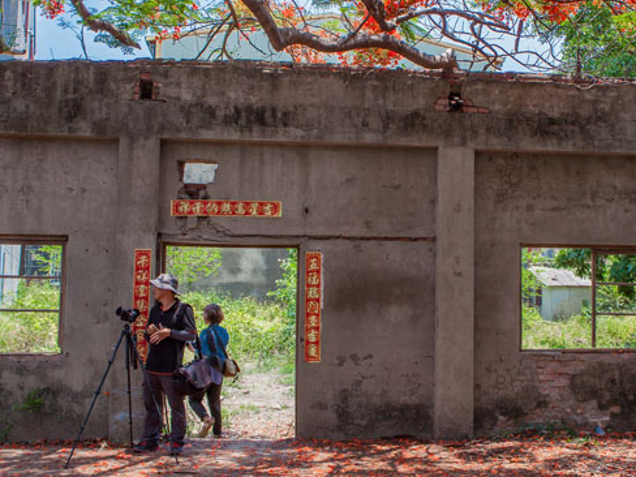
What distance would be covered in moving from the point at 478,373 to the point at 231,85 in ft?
12.4

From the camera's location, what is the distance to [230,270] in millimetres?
18333

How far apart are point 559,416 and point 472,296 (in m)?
1.54

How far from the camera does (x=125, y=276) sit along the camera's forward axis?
782 cm

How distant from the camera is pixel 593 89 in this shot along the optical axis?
7.98 meters

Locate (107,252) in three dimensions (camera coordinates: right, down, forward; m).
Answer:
(-2.01, 0.12, 7.94)

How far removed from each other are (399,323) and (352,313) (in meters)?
0.48

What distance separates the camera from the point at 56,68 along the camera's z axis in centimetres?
792

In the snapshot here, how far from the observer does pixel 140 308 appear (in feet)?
25.6

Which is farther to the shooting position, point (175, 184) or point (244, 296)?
point (244, 296)

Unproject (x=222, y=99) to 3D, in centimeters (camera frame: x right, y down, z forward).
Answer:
(-93, -137, 790)

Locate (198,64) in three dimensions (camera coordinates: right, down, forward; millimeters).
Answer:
(-1164, -1718, 7898)

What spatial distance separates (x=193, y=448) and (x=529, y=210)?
4.04m

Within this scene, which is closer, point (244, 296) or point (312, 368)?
point (312, 368)

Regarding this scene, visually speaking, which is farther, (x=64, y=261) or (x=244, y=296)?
(x=244, y=296)

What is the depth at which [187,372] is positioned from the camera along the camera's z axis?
23.5 feet

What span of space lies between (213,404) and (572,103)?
4820 mm

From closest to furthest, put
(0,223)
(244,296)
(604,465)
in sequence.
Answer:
(604,465) < (0,223) < (244,296)

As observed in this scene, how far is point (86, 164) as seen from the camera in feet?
26.2

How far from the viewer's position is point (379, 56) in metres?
10.5

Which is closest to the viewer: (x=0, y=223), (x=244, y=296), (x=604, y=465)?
(x=604, y=465)

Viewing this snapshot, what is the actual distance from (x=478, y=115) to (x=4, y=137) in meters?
4.66

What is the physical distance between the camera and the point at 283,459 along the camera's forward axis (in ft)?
23.7
